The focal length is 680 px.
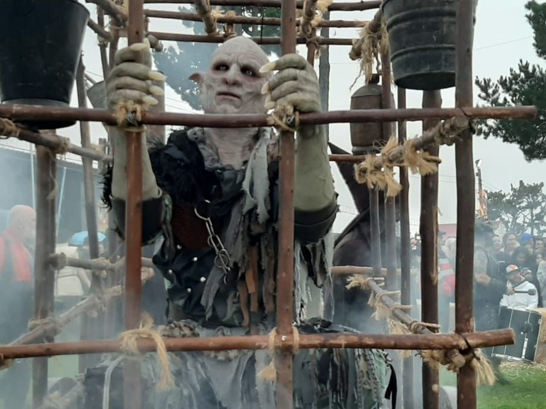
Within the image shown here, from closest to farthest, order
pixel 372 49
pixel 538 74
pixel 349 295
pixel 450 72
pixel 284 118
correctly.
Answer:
pixel 284 118, pixel 450 72, pixel 372 49, pixel 349 295, pixel 538 74

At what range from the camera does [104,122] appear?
2074 mm

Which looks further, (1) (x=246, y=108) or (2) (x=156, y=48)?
(2) (x=156, y=48)

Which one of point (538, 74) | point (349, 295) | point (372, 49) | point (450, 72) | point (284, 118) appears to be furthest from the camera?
point (538, 74)

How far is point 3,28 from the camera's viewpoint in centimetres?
240

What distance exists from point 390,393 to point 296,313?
533 mm

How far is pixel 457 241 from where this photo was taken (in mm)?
2292

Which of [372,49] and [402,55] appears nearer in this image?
[402,55]

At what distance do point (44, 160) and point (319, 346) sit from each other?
1.65 meters

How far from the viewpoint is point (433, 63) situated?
247cm

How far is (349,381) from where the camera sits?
2.56 m

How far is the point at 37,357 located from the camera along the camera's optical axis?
2339 millimetres

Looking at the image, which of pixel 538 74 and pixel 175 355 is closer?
pixel 175 355

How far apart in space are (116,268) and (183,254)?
3.19ft

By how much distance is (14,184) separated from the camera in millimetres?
6889

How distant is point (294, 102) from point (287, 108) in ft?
0.15

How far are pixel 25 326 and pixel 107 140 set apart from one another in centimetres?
192

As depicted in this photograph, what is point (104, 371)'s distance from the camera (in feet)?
8.89

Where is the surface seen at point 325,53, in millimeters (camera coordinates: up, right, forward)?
(1026, 353, 4708)

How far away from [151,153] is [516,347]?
9.78 metres

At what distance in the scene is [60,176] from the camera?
8899 mm

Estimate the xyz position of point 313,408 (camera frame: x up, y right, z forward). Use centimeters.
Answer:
(-76, 15, 254)

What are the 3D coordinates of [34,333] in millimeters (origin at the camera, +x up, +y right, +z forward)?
(-542, -998, 2775)
